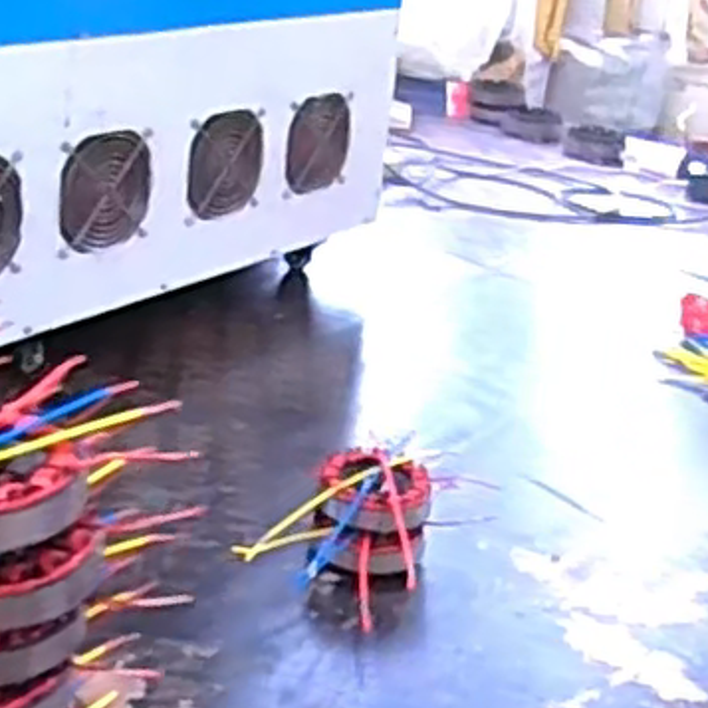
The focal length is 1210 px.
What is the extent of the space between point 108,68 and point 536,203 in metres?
0.896

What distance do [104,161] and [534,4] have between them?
1.922m

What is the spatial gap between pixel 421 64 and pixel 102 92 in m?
1.380

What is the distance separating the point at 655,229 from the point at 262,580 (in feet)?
3.403

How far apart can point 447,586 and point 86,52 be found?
0.540 m

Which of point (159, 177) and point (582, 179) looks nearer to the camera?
point (159, 177)

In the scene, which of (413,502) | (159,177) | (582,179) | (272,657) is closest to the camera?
(272,657)

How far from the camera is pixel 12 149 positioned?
1.002 meters

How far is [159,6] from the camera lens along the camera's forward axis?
1128 mm

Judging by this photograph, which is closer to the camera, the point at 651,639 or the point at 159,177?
the point at 651,639

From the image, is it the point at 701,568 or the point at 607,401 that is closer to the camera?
the point at 701,568

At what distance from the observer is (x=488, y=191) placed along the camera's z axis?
1.817 m

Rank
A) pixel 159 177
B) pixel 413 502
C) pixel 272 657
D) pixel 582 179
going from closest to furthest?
pixel 272 657 < pixel 413 502 < pixel 159 177 < pixel 582 179

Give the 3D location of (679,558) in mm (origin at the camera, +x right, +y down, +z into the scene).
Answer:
(249, 154, 963)

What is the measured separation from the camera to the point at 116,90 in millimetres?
1071

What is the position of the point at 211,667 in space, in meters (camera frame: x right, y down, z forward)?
(-0.092, 0.197, 0.785)

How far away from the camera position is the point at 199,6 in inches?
45.65

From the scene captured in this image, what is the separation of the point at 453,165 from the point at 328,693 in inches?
49.25

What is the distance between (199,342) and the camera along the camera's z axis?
127.3 cm

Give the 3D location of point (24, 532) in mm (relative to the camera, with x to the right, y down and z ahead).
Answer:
(-129, 69, 475)

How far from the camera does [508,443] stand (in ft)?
3.842

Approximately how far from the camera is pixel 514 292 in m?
1.545

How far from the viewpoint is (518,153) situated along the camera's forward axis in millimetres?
2047
